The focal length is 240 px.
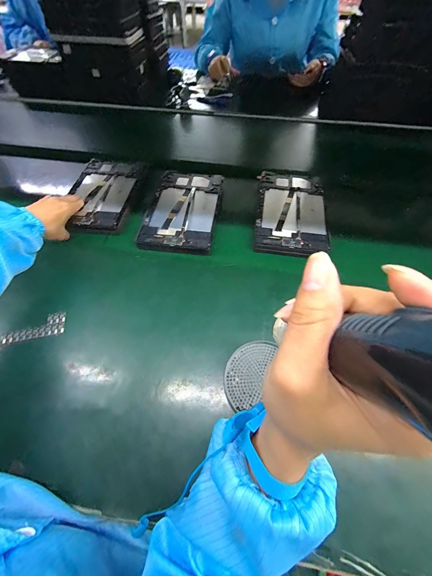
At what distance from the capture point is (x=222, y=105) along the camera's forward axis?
839 mm

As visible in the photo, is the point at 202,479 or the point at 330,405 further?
the point at 202,479

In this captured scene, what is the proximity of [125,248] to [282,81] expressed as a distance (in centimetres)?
79.7

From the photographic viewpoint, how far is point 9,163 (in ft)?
2.168

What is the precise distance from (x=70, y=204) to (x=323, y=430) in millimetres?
554

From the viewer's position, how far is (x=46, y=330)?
39.8cm

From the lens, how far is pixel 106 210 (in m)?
0.523

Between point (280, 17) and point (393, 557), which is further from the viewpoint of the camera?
point (280, 17)

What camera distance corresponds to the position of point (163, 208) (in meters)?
0.526

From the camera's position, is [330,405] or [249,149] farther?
[249,149]

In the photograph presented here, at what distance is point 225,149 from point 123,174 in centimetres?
43.2

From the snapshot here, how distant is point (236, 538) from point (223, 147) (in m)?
0.956

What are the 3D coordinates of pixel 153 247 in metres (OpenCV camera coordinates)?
(-0.125, -0.081, 0.483)

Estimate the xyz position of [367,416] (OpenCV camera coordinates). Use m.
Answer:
(0.064, 0.055, 0.102)

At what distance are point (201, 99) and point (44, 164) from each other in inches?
21.57

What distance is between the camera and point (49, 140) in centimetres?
78.5

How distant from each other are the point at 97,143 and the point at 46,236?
21.07 inches

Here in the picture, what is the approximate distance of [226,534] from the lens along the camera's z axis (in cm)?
18.8

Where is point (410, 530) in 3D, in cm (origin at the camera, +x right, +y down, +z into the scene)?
(23.2, 28.9, 28.8)

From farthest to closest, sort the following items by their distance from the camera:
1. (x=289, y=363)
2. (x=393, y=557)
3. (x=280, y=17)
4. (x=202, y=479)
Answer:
(x=280, y=17)
(x=393, y=557)
(x=202, y=479)
(x=289, y=363)

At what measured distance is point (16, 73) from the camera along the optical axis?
0.807m

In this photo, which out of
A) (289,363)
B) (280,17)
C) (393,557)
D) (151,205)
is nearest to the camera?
(289,363)

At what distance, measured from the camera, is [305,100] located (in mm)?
816
